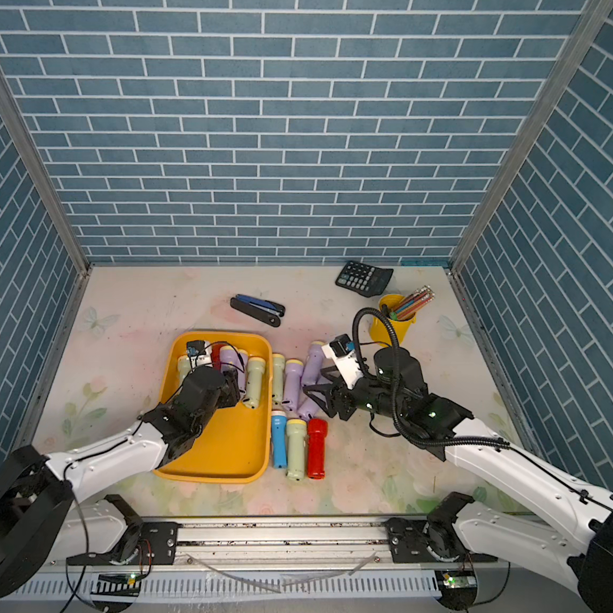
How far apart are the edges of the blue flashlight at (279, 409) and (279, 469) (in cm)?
12.5
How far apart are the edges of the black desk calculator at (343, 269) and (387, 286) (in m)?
0.142
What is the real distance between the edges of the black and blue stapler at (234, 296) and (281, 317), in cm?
14.9
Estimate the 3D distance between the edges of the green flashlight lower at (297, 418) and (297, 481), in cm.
12.8
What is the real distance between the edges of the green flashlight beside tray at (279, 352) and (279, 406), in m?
0.135
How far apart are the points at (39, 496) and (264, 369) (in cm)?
59.7
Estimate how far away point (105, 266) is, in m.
1.256
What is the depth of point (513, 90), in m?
0.881
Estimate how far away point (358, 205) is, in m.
1.117
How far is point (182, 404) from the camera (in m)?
0.662
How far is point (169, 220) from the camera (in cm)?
115.6
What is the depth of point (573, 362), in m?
0.824
